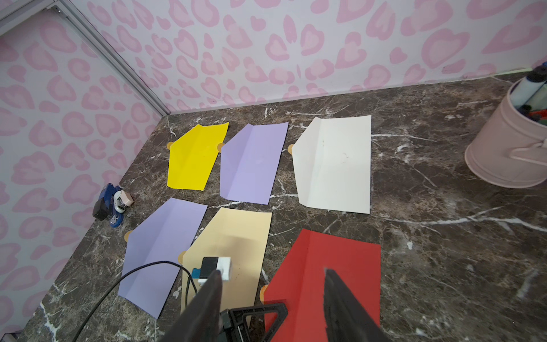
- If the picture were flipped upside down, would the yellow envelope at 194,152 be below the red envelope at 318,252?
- Yes
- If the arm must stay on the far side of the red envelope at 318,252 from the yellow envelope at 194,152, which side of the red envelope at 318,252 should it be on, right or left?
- Right
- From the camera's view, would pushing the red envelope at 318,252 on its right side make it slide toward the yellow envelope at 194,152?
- Yes
